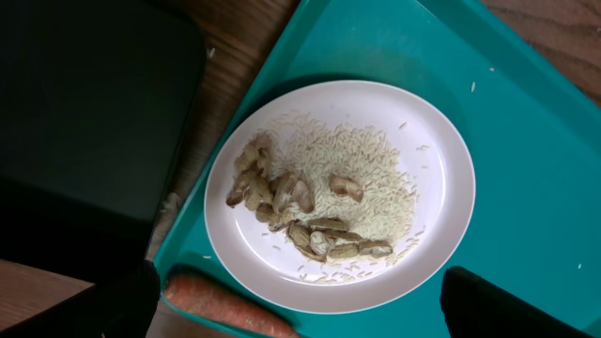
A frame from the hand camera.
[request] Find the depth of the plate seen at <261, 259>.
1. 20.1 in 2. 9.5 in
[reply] 2.
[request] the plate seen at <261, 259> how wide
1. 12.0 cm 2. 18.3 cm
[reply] 2.
